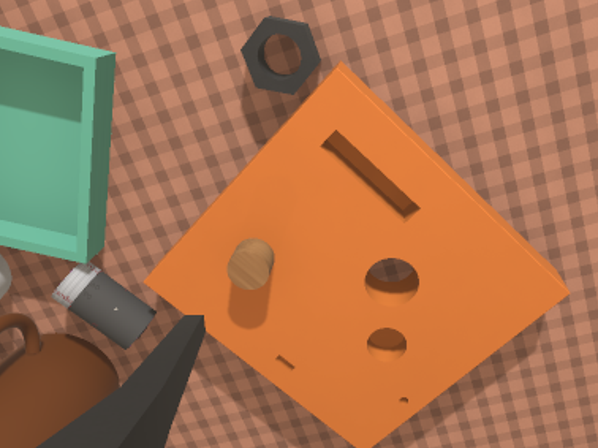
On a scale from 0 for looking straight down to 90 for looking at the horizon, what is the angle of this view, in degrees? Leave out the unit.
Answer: 23
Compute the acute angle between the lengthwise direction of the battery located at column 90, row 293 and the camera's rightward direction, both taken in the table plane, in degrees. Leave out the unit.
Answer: 40
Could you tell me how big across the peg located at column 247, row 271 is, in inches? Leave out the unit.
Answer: 1
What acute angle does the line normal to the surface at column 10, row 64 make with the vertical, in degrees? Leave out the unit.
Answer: 0
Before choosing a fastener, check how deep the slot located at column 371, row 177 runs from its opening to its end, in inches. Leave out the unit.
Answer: 1
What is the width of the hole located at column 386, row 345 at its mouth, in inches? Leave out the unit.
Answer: 1
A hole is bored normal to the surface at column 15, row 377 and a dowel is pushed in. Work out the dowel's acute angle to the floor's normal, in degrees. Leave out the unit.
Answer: 86
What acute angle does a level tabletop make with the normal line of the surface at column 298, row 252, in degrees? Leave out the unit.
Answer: 90
